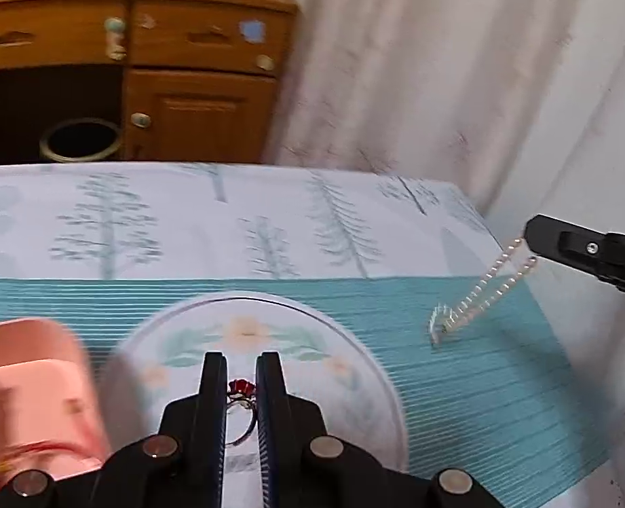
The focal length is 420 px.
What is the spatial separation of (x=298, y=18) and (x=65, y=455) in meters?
0.881

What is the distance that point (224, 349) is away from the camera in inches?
10.55

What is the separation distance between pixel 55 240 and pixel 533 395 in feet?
1.406

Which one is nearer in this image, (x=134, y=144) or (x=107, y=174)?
(x=107, y=174)

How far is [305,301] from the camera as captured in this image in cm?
31.8

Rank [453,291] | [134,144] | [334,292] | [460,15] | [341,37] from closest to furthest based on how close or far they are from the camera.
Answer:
[334,292] < [453,291] < [460,15] < [341,37] < [134,144]

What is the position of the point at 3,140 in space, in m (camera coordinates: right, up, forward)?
(-0.942, 0.369, 1.007)

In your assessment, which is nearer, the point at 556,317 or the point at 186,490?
the point at 186,490

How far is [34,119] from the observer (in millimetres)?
1017

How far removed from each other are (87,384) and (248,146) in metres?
0.895

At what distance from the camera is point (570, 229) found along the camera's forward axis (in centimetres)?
18.1

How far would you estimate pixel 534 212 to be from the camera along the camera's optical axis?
0.433 m

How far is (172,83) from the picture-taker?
0.812m

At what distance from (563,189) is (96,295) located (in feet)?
1.472

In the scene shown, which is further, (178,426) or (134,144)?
(134,144)

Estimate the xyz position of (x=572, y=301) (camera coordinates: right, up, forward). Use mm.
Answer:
(280, -48, 381)

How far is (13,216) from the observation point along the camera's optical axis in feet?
0.917

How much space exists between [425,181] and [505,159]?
115 millimetres

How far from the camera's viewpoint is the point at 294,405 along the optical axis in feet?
0.295

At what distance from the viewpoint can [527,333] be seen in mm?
382

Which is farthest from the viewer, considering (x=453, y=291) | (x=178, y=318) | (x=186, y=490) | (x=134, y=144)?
(x=134, y=144)

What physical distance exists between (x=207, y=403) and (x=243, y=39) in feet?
2.842

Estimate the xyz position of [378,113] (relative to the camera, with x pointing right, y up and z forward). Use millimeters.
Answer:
(112, 224, 647)
